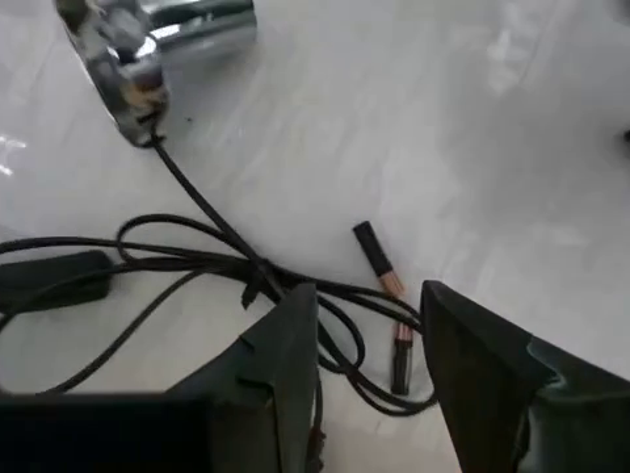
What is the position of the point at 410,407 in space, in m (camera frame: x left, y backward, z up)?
(-0.051, -0.228, -0.092)

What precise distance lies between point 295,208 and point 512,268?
12.5 centimetres

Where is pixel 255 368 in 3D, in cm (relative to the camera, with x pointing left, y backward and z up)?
(0.9, -6.4, -2.0)

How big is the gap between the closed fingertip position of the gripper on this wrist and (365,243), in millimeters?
126

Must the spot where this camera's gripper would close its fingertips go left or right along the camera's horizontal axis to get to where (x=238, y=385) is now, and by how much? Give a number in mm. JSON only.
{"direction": "left", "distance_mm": 25}

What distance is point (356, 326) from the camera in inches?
9.23

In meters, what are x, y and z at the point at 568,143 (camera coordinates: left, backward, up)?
(-0.143, -0.235, 0.052)

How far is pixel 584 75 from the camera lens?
237 millimetres

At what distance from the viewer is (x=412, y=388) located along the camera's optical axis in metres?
0.232

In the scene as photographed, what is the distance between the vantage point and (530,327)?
0.758 ft

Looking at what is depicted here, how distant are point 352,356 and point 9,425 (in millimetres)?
211

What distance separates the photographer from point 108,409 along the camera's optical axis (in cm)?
3.5

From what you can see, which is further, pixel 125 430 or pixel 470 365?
pixel 470 365

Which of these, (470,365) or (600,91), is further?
(600,91)

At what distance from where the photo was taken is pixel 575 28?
23.9 centimetres

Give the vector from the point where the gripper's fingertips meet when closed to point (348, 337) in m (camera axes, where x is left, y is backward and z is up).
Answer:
(-0.005, -0.126, -0.036)

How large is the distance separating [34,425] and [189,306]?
0.213 metres

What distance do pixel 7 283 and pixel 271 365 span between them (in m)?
0.228

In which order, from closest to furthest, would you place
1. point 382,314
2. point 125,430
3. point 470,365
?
point 125,430 → point 470,365 → point 382,314

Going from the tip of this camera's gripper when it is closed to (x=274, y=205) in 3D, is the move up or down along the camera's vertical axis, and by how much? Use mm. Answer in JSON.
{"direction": "up", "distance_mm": 36}

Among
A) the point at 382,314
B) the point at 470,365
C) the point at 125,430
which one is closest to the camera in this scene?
the point at 125,430

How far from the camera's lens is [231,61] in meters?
0.248

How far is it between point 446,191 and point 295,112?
96 millimetres

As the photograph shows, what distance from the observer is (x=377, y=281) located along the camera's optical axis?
23.7cm

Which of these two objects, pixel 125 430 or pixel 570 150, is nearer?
pixel 125 430

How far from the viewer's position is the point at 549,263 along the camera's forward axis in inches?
9.15

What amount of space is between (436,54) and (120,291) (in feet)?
0.735
